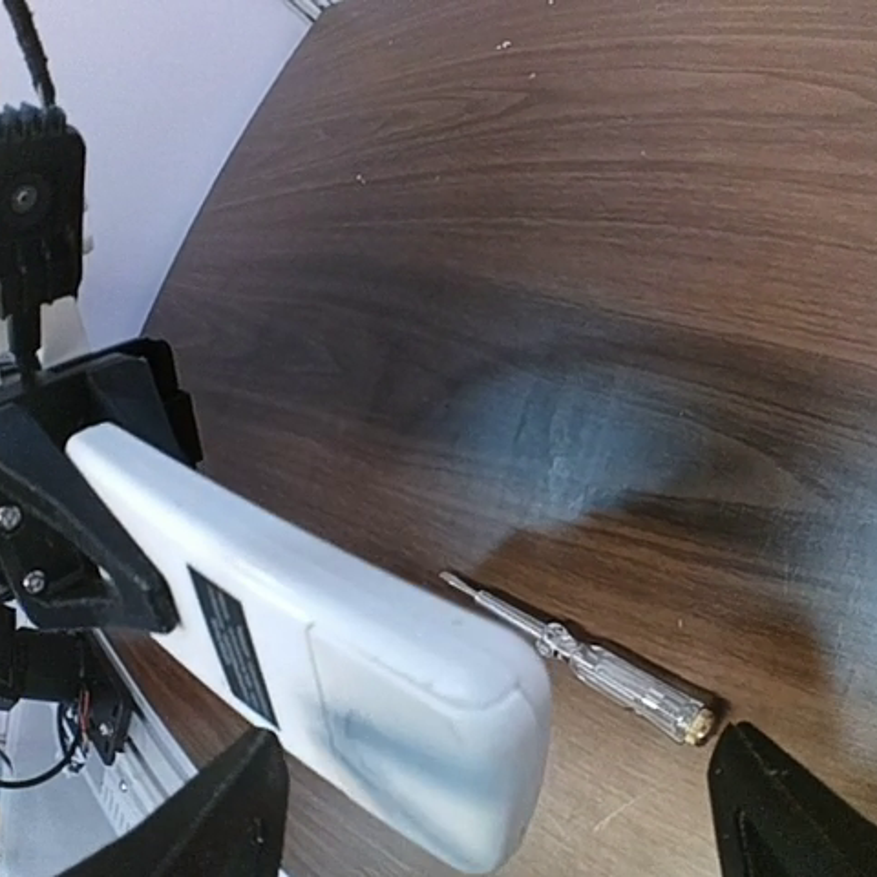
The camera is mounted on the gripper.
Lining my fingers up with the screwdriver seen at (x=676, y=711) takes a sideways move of 0.061 m right.
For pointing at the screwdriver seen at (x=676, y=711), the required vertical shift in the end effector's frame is down.
